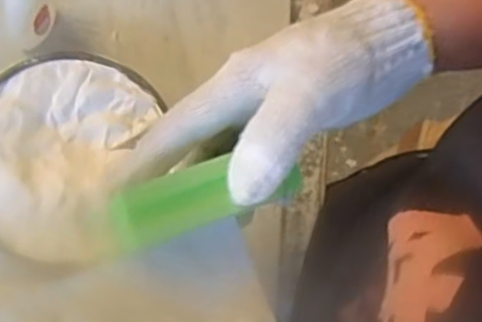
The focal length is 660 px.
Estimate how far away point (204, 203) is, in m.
0.320
